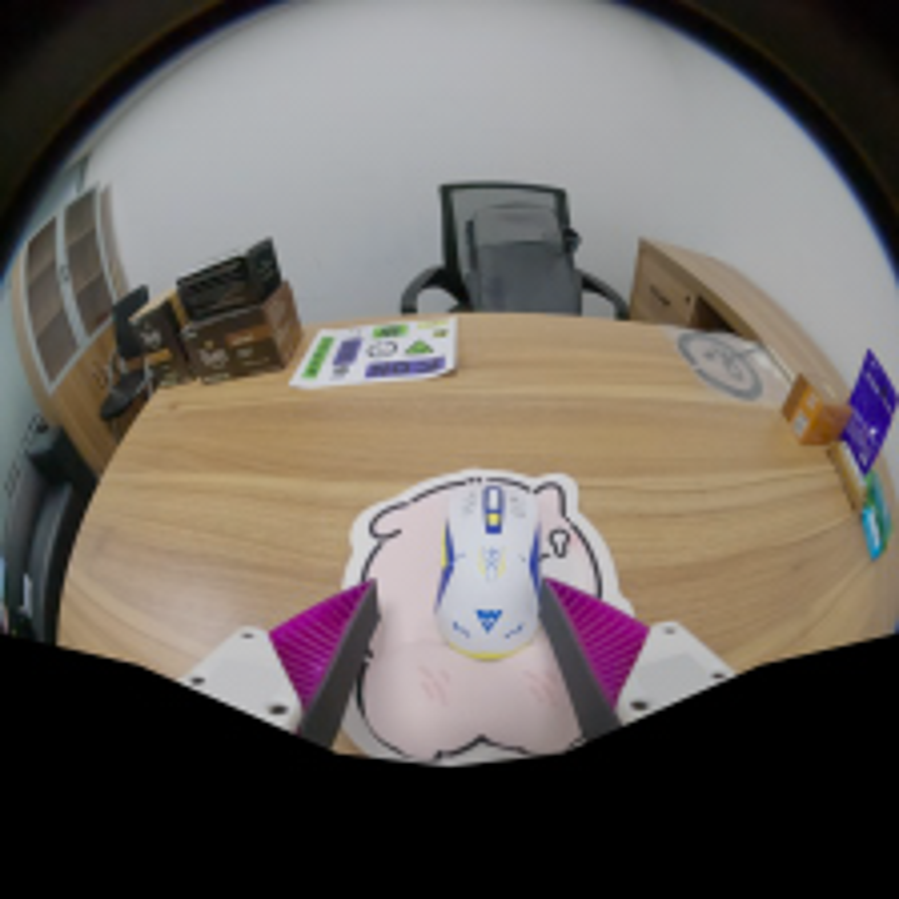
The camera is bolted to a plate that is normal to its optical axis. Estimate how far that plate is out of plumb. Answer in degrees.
48
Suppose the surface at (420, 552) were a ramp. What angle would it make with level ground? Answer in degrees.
1
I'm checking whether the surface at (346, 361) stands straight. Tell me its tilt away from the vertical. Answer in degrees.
89
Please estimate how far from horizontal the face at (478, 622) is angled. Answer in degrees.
29
